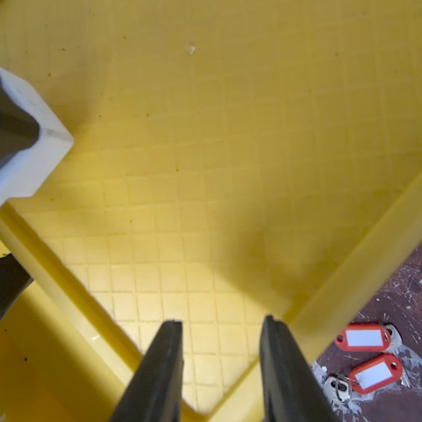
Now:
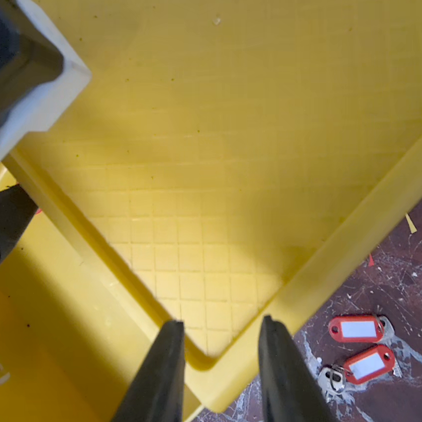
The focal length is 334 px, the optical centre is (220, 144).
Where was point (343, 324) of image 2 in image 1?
[348, 332]
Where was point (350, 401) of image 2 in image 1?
[357, 411]
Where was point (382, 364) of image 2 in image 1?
[389, 373]
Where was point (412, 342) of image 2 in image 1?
[421, 351]
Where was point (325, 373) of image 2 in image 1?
[331, 382]
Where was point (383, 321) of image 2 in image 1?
[390, 329]
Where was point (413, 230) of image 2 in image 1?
hidden
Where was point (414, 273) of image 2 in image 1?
out of view
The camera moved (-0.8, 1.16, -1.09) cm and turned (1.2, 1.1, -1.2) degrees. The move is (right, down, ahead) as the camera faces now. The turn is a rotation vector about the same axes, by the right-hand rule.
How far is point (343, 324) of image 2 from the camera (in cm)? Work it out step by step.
Same point in image 1: (348, 332)
Lens distortion: small, but non-square pixels can throw off triangulation
Depth ≈ 32.0 cm
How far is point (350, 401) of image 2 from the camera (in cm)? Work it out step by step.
Same point in image 1: (357, 411)
Lens distortion: small, but non-square pixels can throw off triangulation
Depth ≈ 32.0 cm
